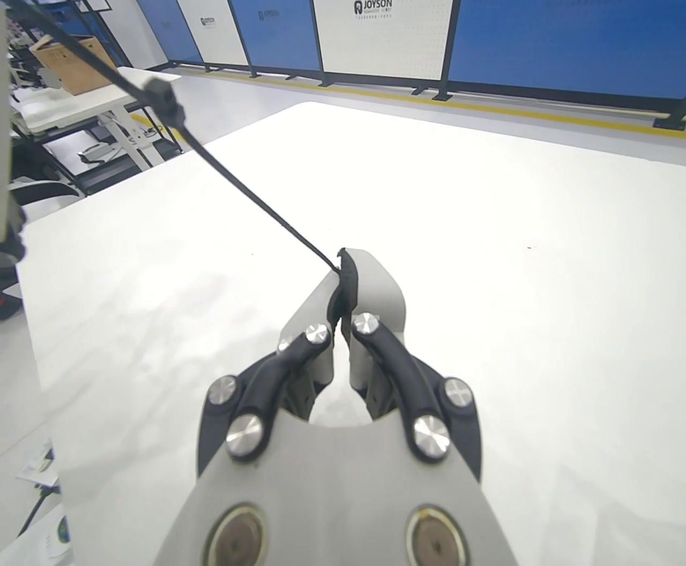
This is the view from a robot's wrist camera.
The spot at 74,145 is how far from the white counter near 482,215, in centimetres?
~265.6 centimetres
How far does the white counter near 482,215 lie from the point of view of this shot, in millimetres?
~259 millimetres
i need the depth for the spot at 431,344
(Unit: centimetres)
~18.2 centimetres
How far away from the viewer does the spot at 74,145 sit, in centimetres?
~168.4 centimetres
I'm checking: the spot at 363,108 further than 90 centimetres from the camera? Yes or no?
yes
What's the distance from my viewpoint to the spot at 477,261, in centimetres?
~22.4 centimetres
